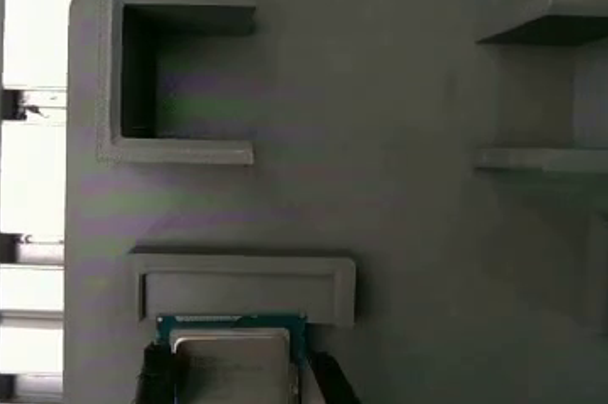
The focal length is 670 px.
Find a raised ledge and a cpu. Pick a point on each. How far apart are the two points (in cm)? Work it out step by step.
Raised ledge: pixel (244, 286), depth ≈ 17.0 cm
Cpu: pixel (231, 401), depth ≈ 16.7 cm
Offset in the image plane ≈ 2.8 cm
Depth offset = 17.0 - 16.7 = 0.3 cm
Total distance = √(offset in the image plane² + depth offset²) = √(2.8² + 0.3²) = 2.8 cm
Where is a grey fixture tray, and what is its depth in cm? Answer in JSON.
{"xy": [422, 254], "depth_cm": 17.9}
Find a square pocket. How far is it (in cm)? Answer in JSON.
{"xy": [185, 76], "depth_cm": 17.7}
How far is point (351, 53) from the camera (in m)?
0.177
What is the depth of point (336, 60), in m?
0.177
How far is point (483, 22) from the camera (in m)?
0.175
